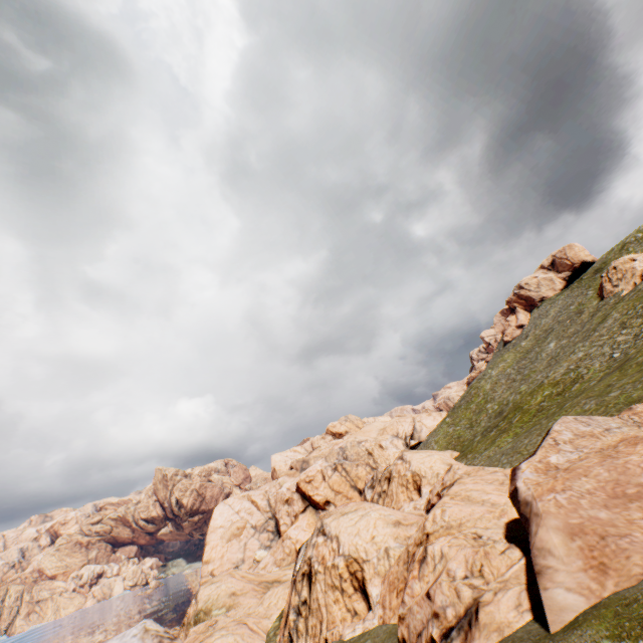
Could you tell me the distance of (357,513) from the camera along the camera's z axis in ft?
76.0

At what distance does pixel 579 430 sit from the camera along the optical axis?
14961mm

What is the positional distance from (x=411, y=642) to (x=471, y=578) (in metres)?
3.89

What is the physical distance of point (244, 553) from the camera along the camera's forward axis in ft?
241

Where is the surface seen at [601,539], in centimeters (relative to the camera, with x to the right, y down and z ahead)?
(652, 507, 749)

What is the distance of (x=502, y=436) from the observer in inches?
1671

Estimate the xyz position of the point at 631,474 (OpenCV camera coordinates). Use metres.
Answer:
(9.44, 4.67, 9.79)

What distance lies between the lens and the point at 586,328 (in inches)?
2377

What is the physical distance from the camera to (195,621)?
110 ft

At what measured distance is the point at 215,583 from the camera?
1467 inches

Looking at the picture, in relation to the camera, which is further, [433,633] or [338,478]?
[338,478]

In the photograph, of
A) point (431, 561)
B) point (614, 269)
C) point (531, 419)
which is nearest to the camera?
point (431, 561)

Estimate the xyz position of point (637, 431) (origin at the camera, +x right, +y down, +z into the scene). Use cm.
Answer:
(1447, 504, 1473)

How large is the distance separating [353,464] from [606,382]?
5548cm

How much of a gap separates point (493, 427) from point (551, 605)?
5185cm

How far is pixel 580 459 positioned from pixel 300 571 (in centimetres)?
1974

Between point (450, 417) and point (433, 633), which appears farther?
point (450, 417)

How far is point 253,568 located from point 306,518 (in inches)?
565

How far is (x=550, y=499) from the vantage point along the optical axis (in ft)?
31.1

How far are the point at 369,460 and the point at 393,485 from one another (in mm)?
42914

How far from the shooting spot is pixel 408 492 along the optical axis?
32.6 m

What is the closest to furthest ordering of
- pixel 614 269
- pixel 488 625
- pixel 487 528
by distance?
pixel 488 625, pixel 487 528, pixel 614 269

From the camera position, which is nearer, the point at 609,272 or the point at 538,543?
the point at 538,543
